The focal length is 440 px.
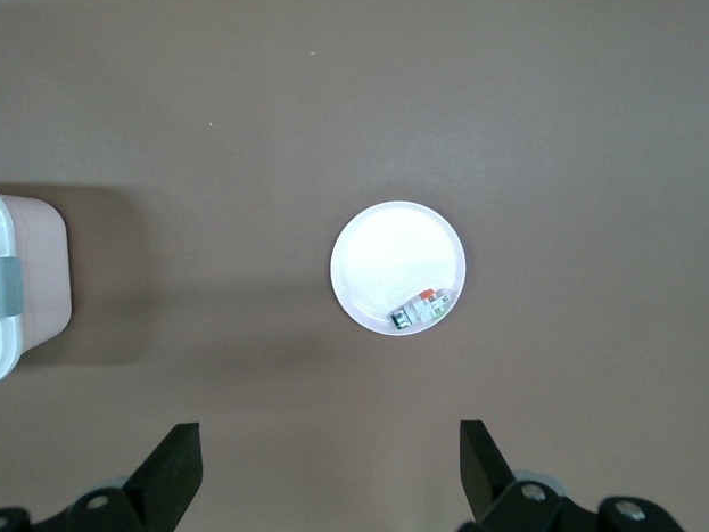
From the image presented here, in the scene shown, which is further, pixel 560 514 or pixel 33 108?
pixel 33 108

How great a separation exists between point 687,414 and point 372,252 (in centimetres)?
52.1

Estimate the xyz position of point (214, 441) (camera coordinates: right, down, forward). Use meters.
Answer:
(-0.207, 0.260, 0.649)

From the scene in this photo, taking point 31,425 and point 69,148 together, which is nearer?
point 69,148

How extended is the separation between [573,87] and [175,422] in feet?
2.395

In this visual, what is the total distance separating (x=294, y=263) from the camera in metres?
0.618

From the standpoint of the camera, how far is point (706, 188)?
594 mm

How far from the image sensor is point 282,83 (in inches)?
23.23

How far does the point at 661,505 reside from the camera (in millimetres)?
648

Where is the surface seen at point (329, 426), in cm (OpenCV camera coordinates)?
(-3.7, 23.6, 64.3)

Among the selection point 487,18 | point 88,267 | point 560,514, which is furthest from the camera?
point 88,267

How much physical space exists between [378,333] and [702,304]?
46.2cm

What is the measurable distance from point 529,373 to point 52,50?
79.3cm

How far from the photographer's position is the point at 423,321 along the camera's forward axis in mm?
592

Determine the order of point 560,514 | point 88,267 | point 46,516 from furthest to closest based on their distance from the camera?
point 46,516 > point 88,267 > point 560,514

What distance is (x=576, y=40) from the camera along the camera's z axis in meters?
0.576

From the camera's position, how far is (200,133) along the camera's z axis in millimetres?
600

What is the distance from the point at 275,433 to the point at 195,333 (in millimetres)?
188

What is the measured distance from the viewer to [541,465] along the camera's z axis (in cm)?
64.4

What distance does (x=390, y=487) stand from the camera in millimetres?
652

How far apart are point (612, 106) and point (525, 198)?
6.58 inches

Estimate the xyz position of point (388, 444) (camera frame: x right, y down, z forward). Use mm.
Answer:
(50, 264, 645)
